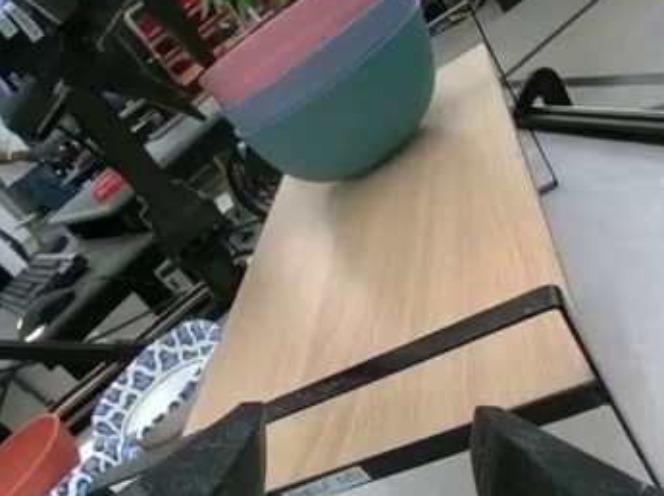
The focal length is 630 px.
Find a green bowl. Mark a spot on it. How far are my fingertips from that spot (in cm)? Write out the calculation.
Where the fingertips would meet: at (377, 433), depth ≈ 10.9 cm
Green bowl: at (353, 91), depth ≈ 43.6 cm
Ahead = object depth − fingertip depth = 43.6 − 10.9 = 32.7 cm
Right of the fingertips ≈ 1.5 cm
Down from the fingertips ≈ -18.3 cm
Distance = √(ahead² + right² + down²) = √(32.7² + 1.5² + (-18.3)²) = 37.5 cm
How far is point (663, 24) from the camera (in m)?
2.74
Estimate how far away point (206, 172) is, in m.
1.39
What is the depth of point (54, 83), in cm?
59.9
